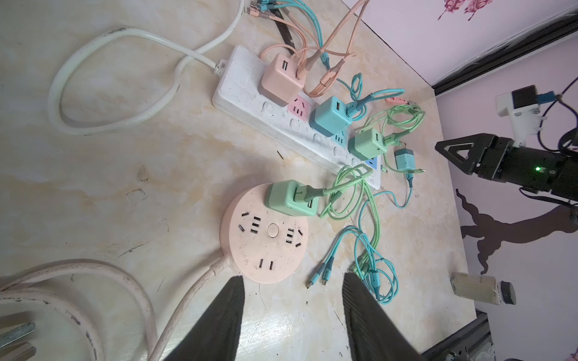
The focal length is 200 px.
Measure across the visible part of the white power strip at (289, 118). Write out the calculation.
Actual span: about 8.1 cm
Edge pixels: (276, 141), (304, 93)
Span in the image = sqrt((304 - 276)^2 + (141 - 93)^2) = 56 px
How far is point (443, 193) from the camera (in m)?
0.613
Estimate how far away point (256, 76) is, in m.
0.253
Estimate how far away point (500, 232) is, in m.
0.632
